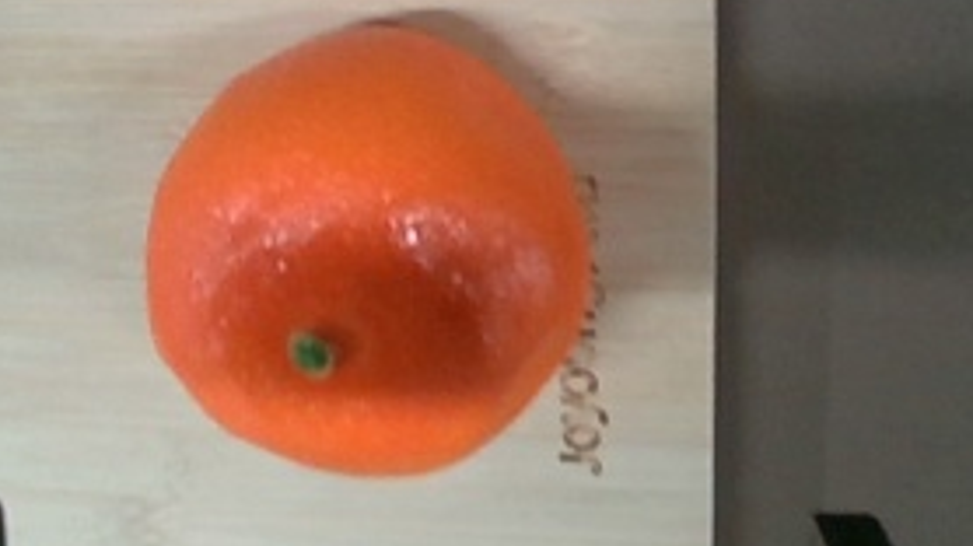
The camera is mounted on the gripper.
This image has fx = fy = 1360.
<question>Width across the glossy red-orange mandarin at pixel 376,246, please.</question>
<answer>Around 7.3cm.</answer>
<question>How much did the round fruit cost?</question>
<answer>I can't tell its price from a photo.</answer>
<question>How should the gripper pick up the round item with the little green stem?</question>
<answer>Close gently around its sides with even pressure, as it is round and could roll or get squashed.</answer>
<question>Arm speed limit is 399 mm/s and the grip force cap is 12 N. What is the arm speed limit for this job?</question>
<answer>399 mm/s</answer>
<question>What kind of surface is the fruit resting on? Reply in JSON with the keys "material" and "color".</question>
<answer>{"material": "wood or wood-look board", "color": "pale beige"}</answer>
